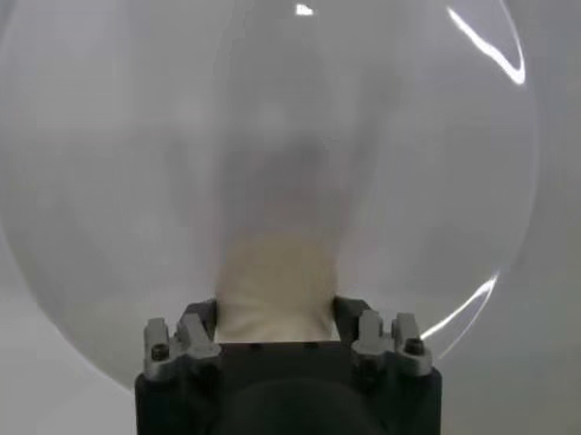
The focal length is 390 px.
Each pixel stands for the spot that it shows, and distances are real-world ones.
Point (550, 290) lies at a distance from point (123, 233) of about 30.1 centimeters.
Point (553, 84) is at a depth of 28.0 centimeters.
Point (126, 187) sits 22.6 centimeters from the camera.
The picture puts point (496, 328) at a depth of 28.8 centimeters.
The 3D distance between point (321, 381) and point (126, 187) comes to 15.9 centimeters.
The distance from the camera to point (550, 290) is 29.4 centimeters.
In this image, the depth of point (123, 233) is roughly 22.7 centimeters.
